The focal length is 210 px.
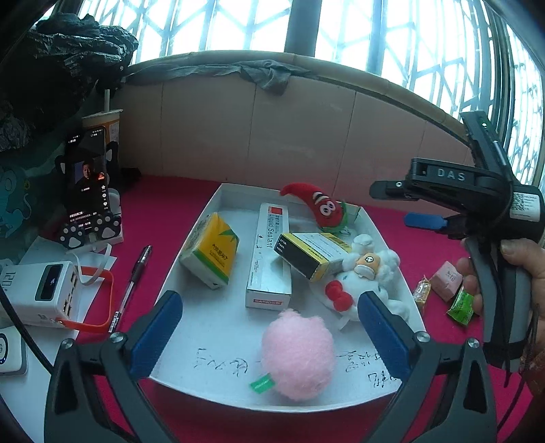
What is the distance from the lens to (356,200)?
1.514 ft

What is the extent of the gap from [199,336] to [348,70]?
1.677ft

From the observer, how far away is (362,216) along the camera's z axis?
1.114ft

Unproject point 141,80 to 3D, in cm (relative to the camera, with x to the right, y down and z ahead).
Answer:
(-27.3, -31.7, 29.8)

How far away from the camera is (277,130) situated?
38.1 cm

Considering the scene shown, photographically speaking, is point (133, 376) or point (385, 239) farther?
point (385, 239)

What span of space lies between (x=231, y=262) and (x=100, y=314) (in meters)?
0.159

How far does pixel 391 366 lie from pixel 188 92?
0.474m

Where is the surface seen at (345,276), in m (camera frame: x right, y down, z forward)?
(0.078, 0.047, 0.203)

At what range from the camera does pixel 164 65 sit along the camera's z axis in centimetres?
29.1

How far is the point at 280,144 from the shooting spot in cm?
39.7

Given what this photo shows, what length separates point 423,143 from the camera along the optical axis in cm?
37.1

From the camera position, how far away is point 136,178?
1.267 ft

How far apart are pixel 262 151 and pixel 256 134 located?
3.7 centimetres

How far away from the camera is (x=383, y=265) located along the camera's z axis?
198 mm

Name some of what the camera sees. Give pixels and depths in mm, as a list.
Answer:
- white tray (211, 327): 179 mm

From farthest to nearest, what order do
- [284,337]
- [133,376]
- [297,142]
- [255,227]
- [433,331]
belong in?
[297,142] → [255,227] → [433,331] → [284,337] → [133,376]

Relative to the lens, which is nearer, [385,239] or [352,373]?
[352,373]
